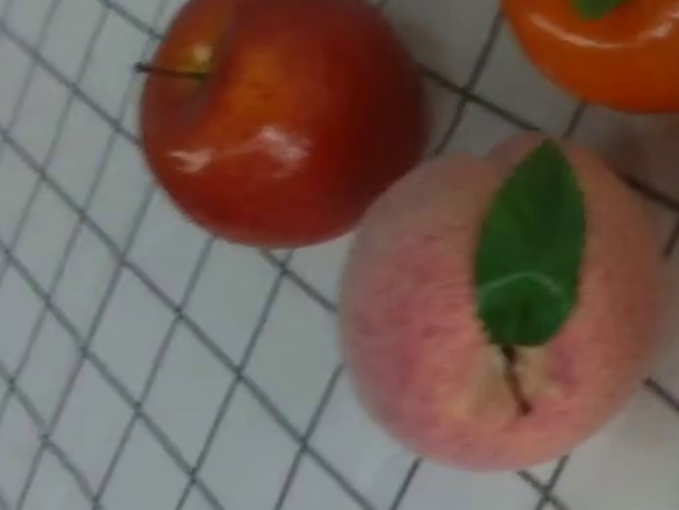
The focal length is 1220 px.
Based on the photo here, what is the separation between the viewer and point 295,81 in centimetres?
33.7

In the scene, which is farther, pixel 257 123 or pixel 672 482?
pixel 257 123

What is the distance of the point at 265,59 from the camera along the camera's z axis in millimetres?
337

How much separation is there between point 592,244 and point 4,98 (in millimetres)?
449

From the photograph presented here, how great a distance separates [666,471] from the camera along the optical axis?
28.5cm

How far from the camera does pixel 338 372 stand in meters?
0.392

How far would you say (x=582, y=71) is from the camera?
0.266 meters

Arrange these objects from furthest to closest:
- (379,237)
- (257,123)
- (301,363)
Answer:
(301,363) → (257,123) → (379,237)

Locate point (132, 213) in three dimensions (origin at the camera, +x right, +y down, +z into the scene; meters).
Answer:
(-0.084, -0.017, 0.520)

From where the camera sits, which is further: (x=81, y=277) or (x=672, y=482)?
(x=81, y=277)

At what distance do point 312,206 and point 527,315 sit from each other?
0.113 metres

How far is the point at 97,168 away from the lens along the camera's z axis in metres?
0.552

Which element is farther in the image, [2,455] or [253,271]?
[2,455]

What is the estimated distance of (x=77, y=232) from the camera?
1.819ft

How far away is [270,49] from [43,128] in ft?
0.944

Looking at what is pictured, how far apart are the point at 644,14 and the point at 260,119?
12.3 cm

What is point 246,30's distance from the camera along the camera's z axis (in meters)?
0.343

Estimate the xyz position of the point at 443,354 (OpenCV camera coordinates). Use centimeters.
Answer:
(2.2, 2.1, 25.5)

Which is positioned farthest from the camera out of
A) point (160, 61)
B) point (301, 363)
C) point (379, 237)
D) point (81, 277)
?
point (81, 277)

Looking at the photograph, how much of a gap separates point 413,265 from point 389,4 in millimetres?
169

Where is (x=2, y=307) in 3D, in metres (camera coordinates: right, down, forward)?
(-0.155, 0.025, 0.599)

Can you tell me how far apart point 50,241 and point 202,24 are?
23.9 centimetres

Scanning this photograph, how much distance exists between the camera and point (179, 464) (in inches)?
17.92
